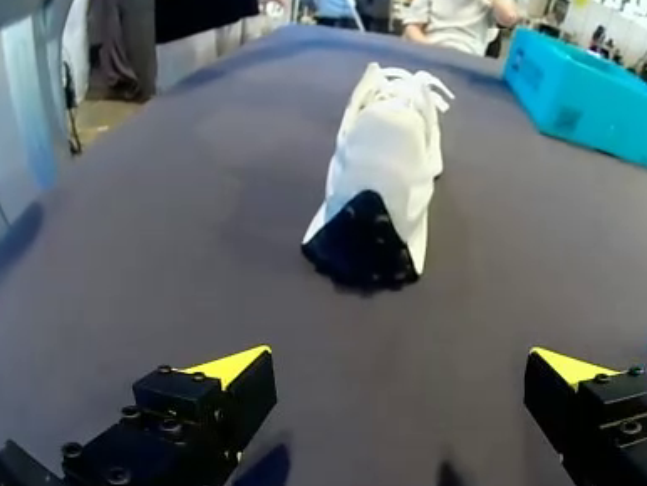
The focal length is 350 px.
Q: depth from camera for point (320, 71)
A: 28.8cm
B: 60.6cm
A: B
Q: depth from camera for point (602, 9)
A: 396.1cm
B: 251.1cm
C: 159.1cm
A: A
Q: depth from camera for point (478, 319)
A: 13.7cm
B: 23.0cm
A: B
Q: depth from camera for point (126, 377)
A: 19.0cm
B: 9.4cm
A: A
